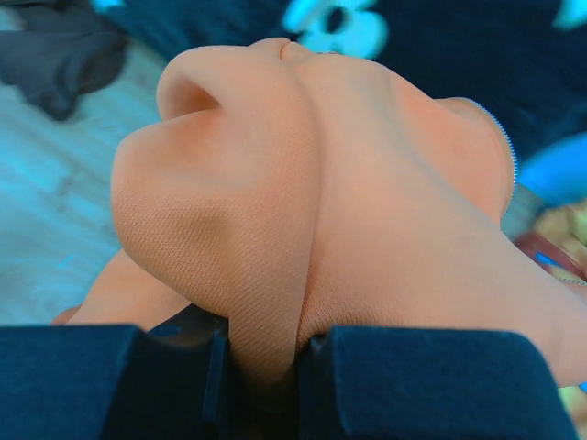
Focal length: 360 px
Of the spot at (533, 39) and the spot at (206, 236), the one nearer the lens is the spot at (206, 236).
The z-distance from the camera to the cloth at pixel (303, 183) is 7.8 centimetres.
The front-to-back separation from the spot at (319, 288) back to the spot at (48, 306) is 32.8 centimetres.
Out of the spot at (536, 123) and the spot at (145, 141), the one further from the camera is the spot at (536, 123).
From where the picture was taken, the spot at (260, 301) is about 7.2 centimetres away.
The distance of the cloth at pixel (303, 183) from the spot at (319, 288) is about 2.3 centimetres.
